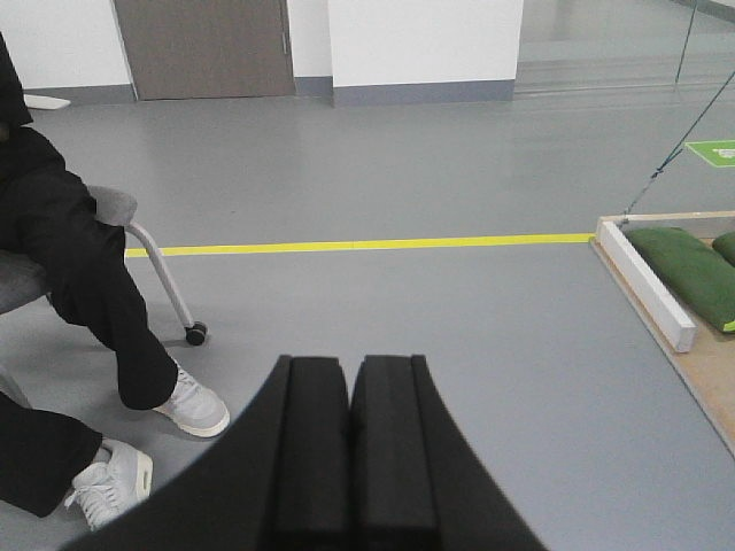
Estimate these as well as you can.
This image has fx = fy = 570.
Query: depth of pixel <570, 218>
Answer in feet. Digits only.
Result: 6.4
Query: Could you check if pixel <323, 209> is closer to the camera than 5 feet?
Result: no
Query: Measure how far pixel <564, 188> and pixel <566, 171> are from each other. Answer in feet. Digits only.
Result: 0.5
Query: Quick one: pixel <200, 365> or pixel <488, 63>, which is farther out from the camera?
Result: pixel <488, 63>
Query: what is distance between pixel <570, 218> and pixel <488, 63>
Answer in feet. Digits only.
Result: 4.3
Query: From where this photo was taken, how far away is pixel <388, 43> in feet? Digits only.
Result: 9.5
